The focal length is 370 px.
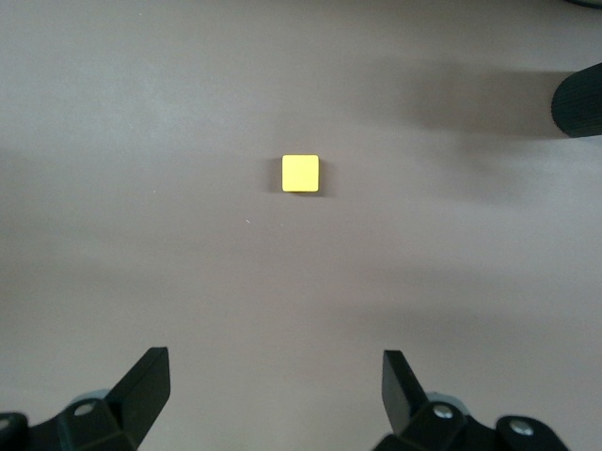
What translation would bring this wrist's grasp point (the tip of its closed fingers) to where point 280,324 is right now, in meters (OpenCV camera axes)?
(-0.026, 0.097, 0.422)

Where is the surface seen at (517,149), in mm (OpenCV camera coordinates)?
(323, -116, 544)

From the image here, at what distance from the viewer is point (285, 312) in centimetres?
58.3

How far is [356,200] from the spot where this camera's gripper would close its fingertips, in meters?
0.416

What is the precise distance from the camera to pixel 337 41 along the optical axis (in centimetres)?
52.5

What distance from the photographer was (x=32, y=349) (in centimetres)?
59.4

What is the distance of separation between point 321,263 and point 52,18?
534mm

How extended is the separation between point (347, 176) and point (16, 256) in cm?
53.8

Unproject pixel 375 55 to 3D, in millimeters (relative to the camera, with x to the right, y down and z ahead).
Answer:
(105, -249, 527)

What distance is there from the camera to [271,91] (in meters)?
0.535

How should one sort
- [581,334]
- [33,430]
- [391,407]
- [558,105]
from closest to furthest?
[33,430]
[391,407]
[558,105]
[581,334]

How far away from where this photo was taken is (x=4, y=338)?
23.31 inches

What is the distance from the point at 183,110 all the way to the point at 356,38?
0.275 meters

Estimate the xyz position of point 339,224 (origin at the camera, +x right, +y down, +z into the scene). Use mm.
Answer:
(55, -4, 562)

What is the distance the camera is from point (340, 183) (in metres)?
0.554

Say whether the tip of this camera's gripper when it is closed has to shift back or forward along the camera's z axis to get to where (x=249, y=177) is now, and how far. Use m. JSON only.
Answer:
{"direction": "forward", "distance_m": 0.389}

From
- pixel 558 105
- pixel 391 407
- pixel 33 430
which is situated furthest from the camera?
pixel 558 105

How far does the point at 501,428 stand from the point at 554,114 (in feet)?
1.904

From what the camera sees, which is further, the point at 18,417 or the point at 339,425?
the point at 339,425

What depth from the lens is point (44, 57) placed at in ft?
1.741

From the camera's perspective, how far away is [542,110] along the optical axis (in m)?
0.536

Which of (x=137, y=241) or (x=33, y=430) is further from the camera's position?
(x=137, y=241)

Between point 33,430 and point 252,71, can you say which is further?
point 252,71

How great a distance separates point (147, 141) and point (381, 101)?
35.5cm

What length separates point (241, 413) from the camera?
60.8 cm

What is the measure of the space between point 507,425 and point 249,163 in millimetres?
496

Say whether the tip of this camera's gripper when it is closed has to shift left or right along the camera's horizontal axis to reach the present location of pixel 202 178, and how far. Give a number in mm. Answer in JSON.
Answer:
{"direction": "left", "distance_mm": 142}
